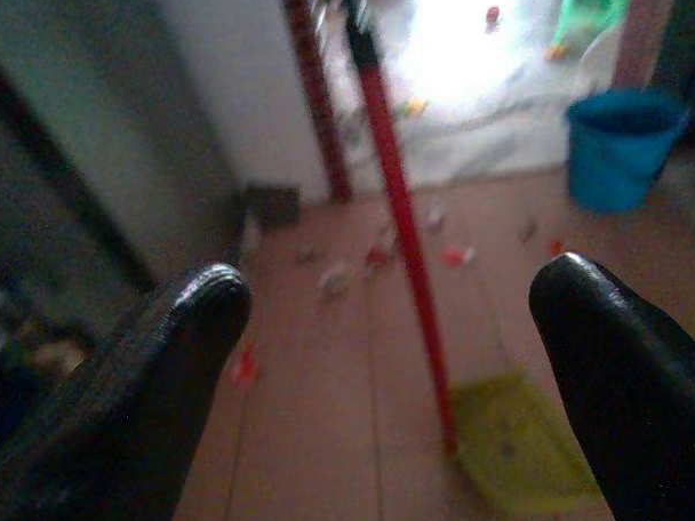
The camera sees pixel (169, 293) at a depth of 80 mm.
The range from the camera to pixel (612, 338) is 76 mm.
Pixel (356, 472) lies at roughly 869 mm from the camera.
